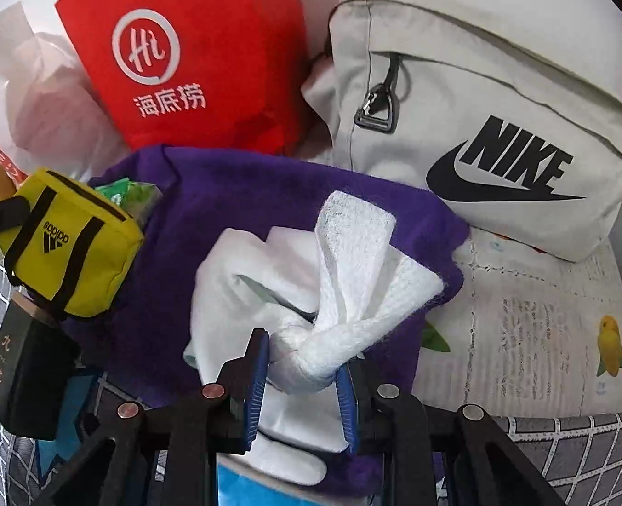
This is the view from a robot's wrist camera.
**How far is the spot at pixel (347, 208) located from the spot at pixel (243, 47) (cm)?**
17.4 cm

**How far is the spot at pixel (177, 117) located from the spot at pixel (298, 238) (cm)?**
19.2 cm

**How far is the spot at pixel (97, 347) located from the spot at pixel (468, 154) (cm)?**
33.1 cm

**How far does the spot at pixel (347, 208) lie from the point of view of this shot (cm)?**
10.4 cm

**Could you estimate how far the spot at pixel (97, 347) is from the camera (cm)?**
18.2 cm

